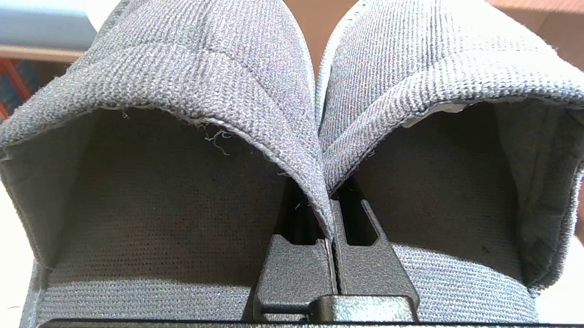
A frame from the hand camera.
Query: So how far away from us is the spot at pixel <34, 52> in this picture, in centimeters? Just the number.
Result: 69.2
